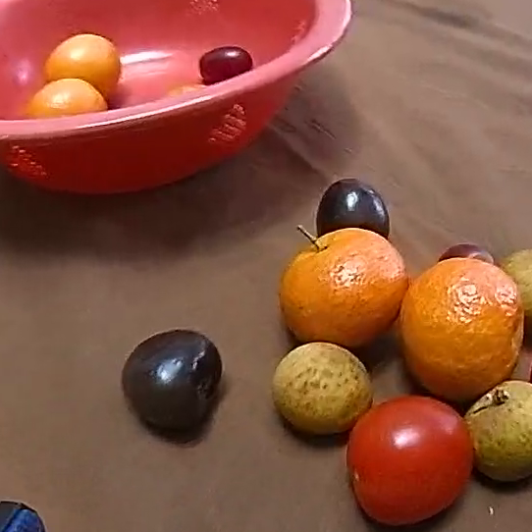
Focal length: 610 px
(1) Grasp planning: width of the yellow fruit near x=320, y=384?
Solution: Approximately 26 millimetres
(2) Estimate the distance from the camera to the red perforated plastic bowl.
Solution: Approximately 295 millimetres
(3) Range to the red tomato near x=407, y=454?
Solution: Approximately 140 millimetres
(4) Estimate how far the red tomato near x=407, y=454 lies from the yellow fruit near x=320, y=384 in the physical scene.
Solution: Approximately 31 millimetres
